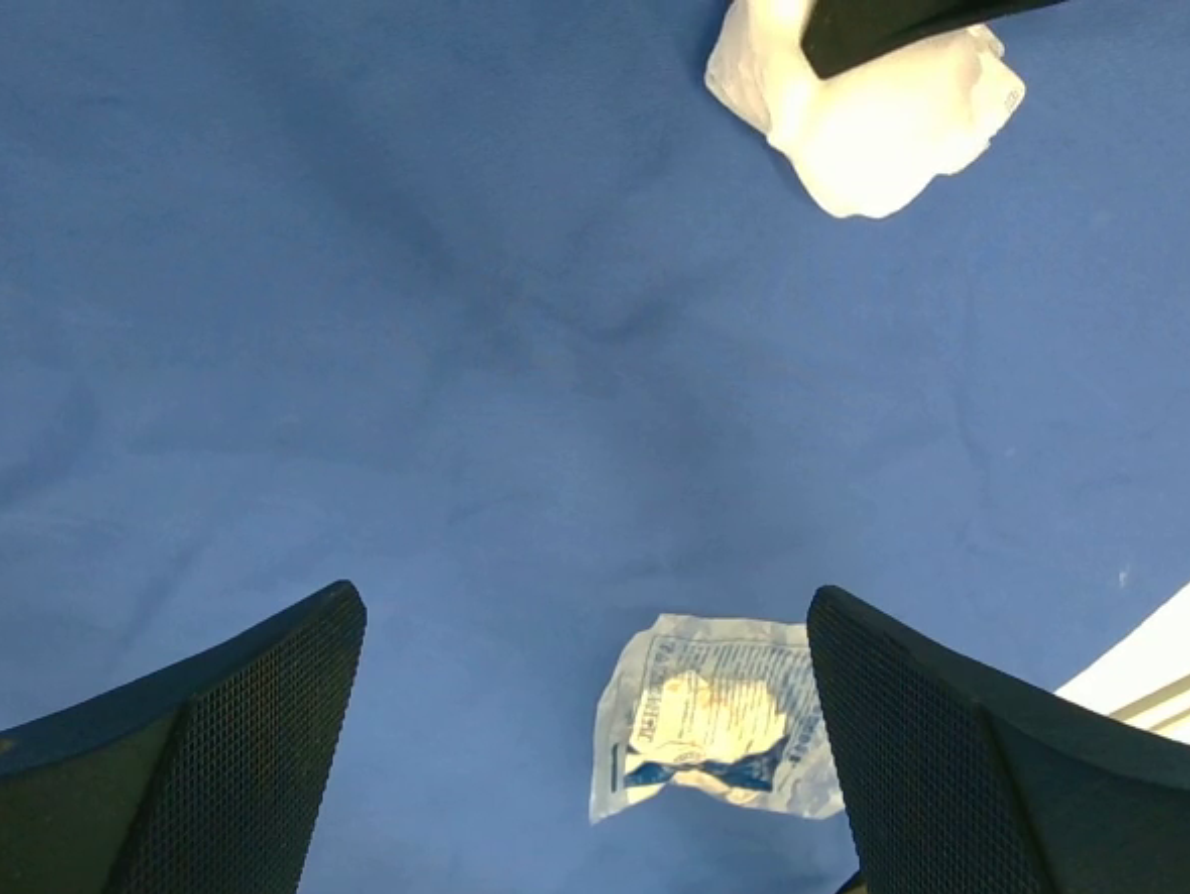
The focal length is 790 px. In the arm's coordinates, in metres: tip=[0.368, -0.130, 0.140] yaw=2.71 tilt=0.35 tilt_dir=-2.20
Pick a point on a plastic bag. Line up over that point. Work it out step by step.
Plastic bag: at (708, 705)
Going straight down, the gripper lands at: (561, 368)
Offset right in the picture ≈ 0.060 m
Offset up in the picture ≈ -0.147 m
Picture right, in the arm's axes = (cos(yaw), sin(yaw)) = (cos(2.71), sin(2.71)) = (-0.908, 0.418)
Picture up, in the arm's axes = (-sin(yaw), cos(yaw)) = (-0.418, -0.908)
Move = offset right × picture right + offset up × picture up = 0.060 × (-0.908, 0.418) + (-0.147) × (-0.418, -0.908) = (0.007, 0.159) m
Target = tip + move = (0.368, -0.130) + (0.007, 0.159) = (0.375, 0.029) m
Length of the move = √(0.007² + 0.159²) = 0.159 m
Lined up before the move (within 0.02 m)? 0.159 ≥ 0.02, so no
